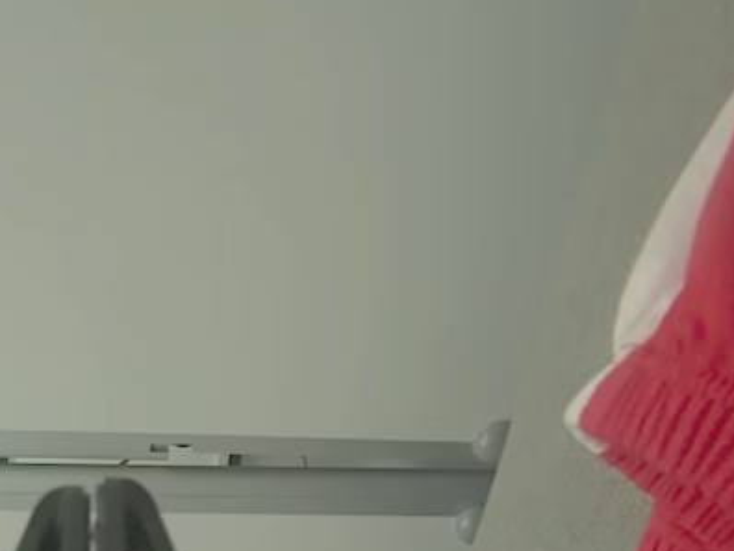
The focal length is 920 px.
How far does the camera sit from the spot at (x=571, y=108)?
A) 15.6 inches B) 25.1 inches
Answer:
B
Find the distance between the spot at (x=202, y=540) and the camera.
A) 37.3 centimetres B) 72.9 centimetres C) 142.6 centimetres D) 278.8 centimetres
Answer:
B
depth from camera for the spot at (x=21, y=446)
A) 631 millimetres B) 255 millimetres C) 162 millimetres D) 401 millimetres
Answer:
A
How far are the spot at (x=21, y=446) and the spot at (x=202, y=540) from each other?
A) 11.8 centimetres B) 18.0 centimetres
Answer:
B
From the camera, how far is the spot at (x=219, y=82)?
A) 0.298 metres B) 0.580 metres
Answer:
B
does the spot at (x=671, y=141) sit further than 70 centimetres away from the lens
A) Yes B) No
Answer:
B
